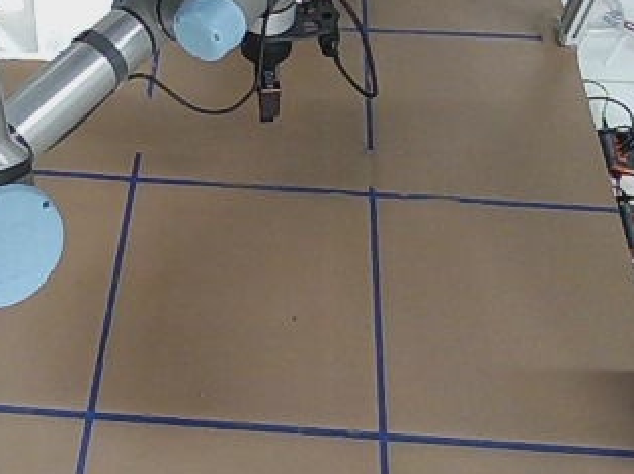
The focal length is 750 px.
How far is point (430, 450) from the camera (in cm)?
99.6
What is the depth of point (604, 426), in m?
1.014
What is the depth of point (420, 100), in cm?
136.0
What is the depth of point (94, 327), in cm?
110.3
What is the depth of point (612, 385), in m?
1.048
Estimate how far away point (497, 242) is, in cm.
118.7
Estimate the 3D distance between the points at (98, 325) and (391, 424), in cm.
44.1
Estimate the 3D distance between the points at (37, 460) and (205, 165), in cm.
53.8
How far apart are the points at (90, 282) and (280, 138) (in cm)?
41.6
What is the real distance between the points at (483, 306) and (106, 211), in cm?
60.6
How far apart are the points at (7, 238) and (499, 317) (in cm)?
76.1
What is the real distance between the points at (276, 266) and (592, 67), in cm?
87.6
